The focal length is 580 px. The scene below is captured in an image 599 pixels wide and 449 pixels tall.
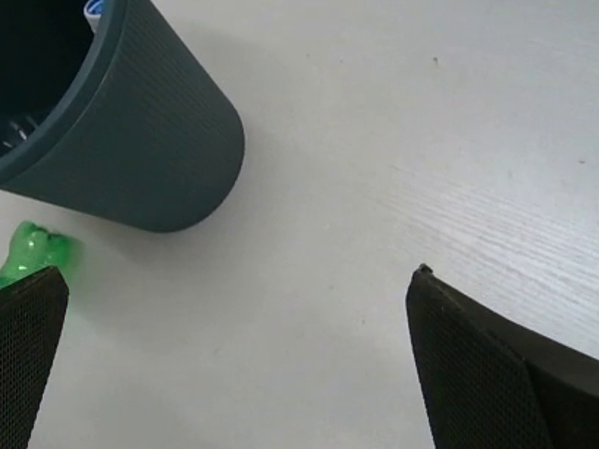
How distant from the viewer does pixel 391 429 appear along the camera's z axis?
0.457 meters

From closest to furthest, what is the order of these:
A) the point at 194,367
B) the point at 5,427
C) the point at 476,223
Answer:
the point at 5,427, the point at 476,223, the point at 194,367

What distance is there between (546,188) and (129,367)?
1.338 ft

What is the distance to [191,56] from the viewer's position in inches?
18.87

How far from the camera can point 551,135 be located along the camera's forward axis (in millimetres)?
473

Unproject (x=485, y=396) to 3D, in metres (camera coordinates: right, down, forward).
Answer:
(0.032, 0.030, 0.102)

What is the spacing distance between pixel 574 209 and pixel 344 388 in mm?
228

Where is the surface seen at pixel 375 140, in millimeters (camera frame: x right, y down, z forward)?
(68, -76, 526)

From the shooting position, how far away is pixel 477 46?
51.5cm

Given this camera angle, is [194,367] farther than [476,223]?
Yes

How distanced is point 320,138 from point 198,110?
12.8 cm

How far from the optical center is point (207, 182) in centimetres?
52.1

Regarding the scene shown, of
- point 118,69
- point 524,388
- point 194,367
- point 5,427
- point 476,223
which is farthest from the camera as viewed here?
point 194,367

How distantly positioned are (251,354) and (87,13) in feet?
1.018

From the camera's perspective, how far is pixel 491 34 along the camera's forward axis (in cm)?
51.3

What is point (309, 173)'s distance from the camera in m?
0.540

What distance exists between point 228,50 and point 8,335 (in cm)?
54.3

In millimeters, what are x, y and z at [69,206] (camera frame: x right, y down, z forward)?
(-182, -14, 442)

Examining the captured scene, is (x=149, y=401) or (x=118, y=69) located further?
(x=149, y=401)

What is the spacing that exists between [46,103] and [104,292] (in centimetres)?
19.9

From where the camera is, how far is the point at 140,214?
49.7cm

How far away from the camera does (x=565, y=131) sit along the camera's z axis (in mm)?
470

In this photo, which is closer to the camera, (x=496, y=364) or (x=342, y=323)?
(x=496, y=364)
